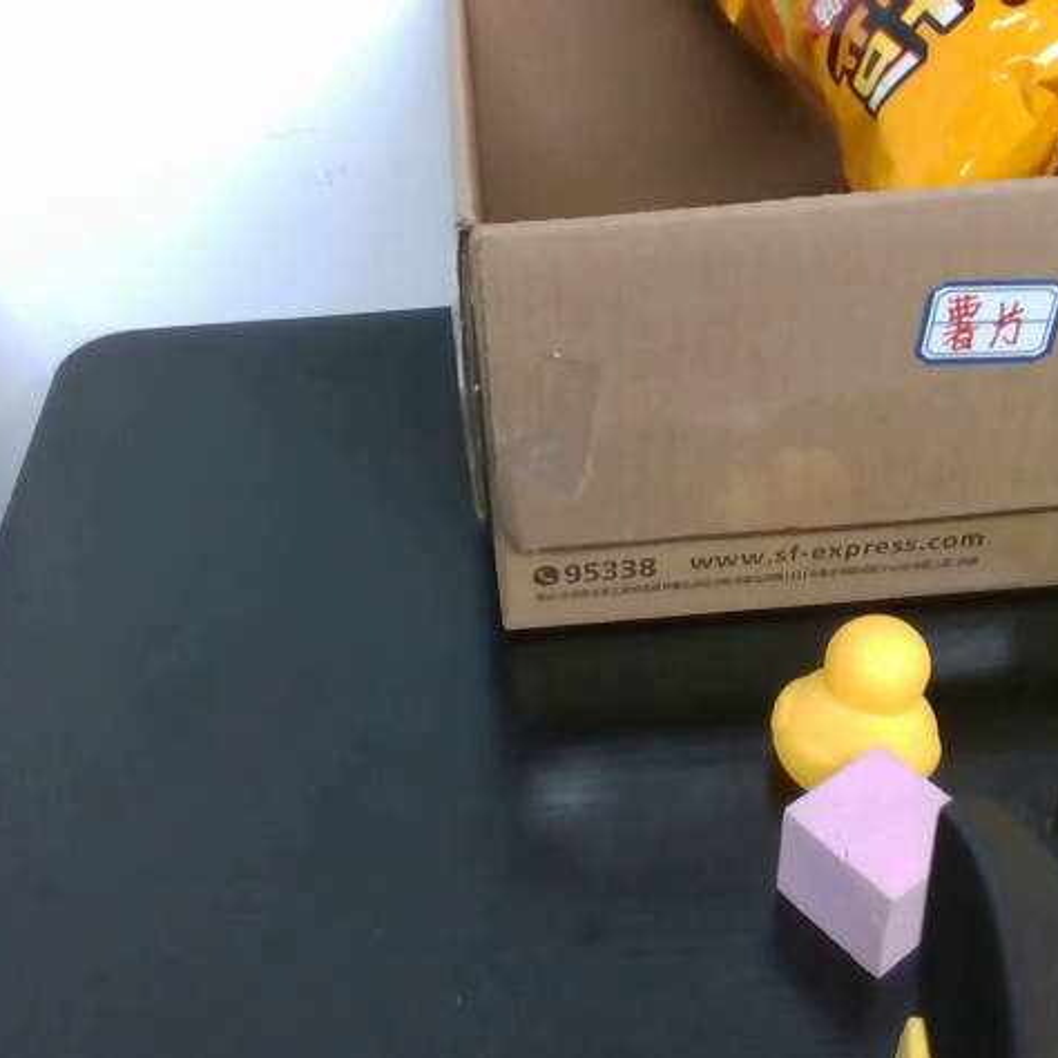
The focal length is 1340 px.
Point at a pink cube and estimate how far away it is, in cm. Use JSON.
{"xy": [855, 847], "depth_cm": 33.6}
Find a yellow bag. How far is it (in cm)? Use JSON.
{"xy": [940, 90], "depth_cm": 36.7}
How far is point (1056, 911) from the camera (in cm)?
8.9
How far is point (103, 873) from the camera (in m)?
0.382
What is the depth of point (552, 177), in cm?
55.3
